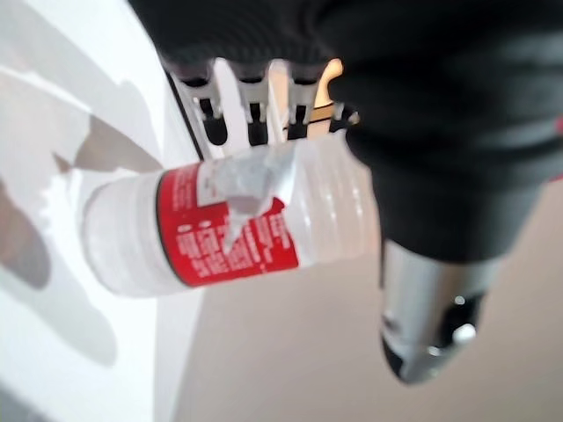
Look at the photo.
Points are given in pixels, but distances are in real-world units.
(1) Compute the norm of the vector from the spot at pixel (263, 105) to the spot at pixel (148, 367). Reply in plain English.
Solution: distance from the spot at pixel (263, 105) to the spot at pixel (148, 367) is roughly 14.8 cm
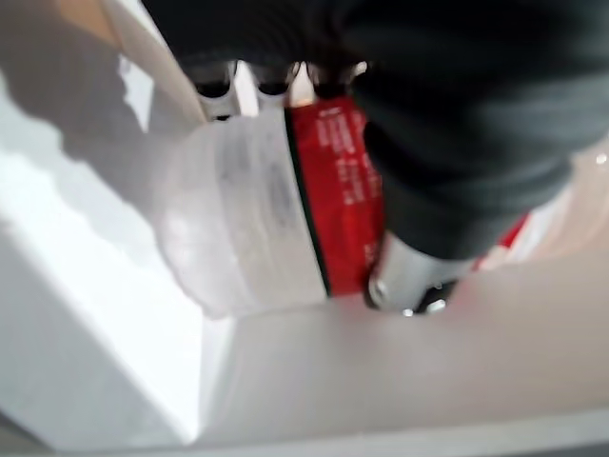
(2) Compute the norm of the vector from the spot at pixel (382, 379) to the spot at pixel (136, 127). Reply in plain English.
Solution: distance from the spot at pixel (382, 379) to the spot at pixel (136, 127) is roughly 9.6 cm
